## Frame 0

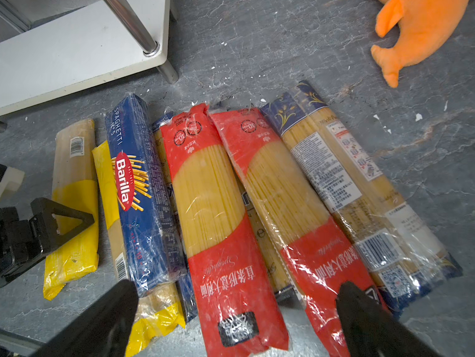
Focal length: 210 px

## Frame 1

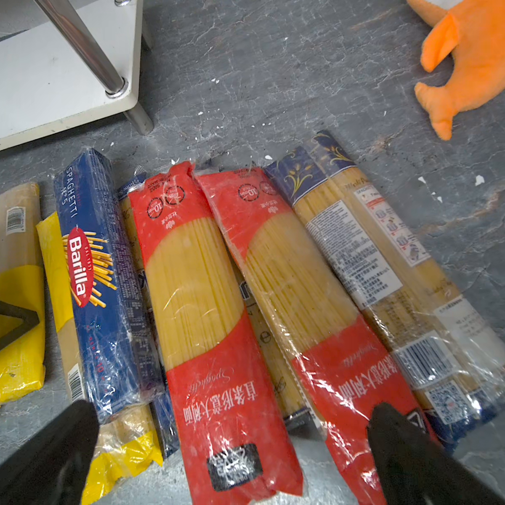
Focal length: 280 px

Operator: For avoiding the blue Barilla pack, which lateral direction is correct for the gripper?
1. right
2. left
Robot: 1
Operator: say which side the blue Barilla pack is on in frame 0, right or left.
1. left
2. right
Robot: 1
